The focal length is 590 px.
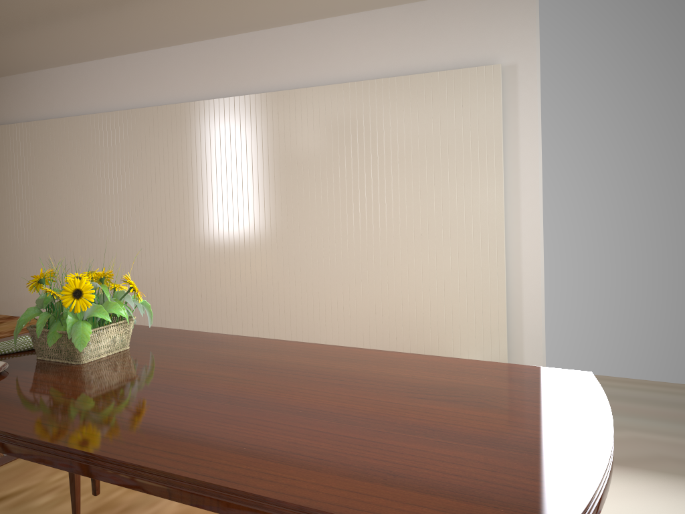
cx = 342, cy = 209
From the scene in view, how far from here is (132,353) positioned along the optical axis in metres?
1.57

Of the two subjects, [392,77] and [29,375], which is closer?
[29,375]

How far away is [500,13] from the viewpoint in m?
3.79

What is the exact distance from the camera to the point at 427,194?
3.99m

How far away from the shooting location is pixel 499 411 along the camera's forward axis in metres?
1.08

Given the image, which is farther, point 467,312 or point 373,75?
point 373,75

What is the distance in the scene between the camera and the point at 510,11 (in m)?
3.76

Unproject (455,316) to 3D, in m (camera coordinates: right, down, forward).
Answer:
(0.75, 0.71, 3.94)

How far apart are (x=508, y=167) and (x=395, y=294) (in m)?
1.15

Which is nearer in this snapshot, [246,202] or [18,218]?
[246,202]

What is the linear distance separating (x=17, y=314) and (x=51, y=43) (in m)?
2.85

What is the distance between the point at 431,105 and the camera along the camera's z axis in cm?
395

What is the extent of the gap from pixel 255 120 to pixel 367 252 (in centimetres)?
137

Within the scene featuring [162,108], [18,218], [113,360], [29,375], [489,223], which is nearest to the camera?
[29,375]

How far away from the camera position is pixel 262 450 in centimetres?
95

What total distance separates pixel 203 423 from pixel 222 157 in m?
3.84

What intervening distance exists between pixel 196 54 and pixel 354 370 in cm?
413

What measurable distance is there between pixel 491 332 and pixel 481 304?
0.19 meters

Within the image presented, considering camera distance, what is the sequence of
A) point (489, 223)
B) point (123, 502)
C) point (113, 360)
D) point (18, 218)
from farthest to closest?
1. point (18, 218)
2. point (489, 223)
3. point (123, 502)
4. point (113, 360)

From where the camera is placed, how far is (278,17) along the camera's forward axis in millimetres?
4293

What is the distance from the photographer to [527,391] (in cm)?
118

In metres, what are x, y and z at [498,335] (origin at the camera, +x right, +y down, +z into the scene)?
(1.01, 0.81, 3.81)

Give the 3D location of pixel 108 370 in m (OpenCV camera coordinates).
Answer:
(-0.56, 0.38, 1.41)
